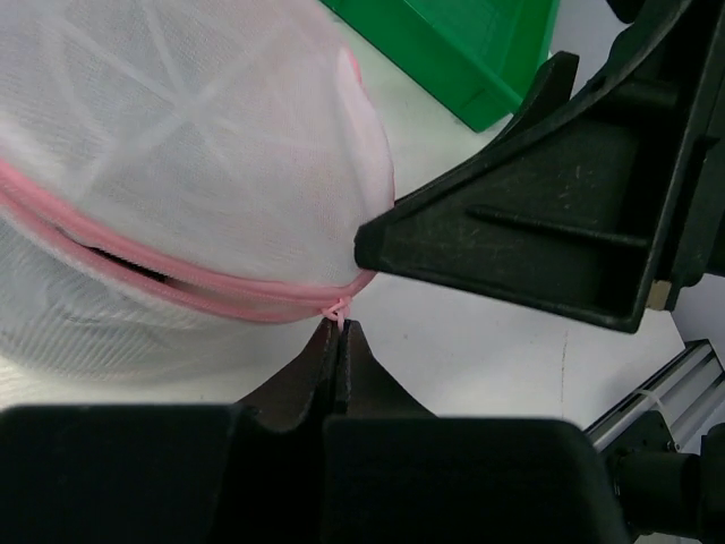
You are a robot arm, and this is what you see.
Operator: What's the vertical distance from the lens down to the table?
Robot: It's 266 mm up.
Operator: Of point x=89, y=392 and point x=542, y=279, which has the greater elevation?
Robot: It's point x=542, y=279.
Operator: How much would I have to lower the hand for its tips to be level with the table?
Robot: The tips are 136 mm up.
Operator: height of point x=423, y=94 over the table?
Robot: Its height is 0 mm.
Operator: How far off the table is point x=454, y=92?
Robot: Its height is 23 mm.
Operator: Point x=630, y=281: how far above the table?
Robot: Its height is 204 mm.
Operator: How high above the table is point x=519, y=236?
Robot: It's 187 mm up.
